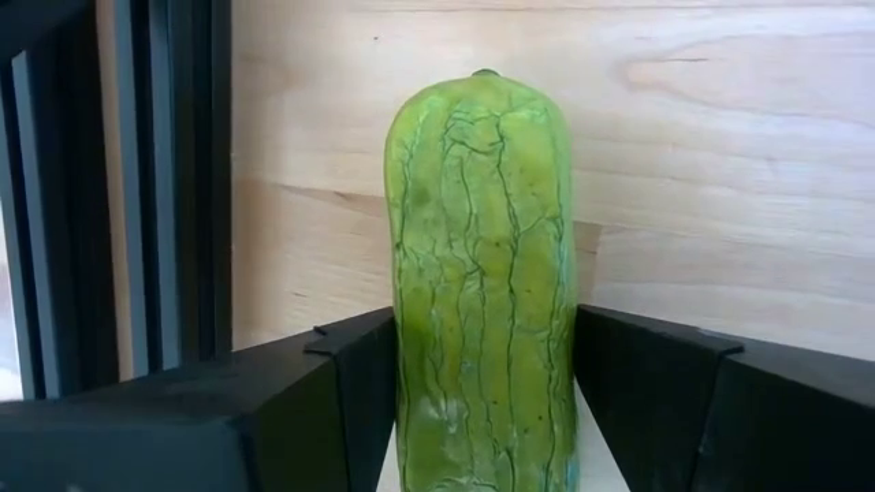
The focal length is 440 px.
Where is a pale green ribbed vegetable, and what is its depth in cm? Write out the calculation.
Pixel: (479, 168)
Endpoints: (395, 287), (574, 279)
Apparent size = √((574 − 395)² + (287 − 279)²) = 179 px
Actual size ≈ 3.6 cm
Depth = focal length × actual size / apparent size = 440 × 3.6 / 179 = 8.8 cm
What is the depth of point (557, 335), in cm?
8.7
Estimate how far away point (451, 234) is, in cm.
8.6
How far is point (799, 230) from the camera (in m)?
0.11
